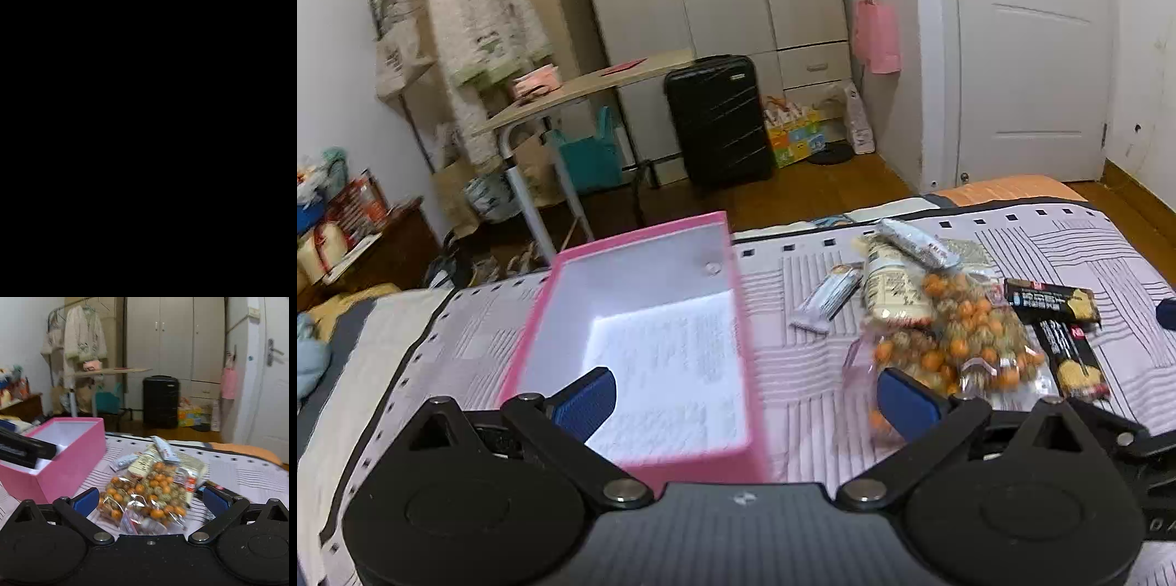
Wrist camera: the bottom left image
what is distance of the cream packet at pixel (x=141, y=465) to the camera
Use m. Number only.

0.348

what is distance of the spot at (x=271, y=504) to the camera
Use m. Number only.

0.069

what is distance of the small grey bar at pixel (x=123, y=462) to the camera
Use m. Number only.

0.408

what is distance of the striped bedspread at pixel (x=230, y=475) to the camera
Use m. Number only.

0.370

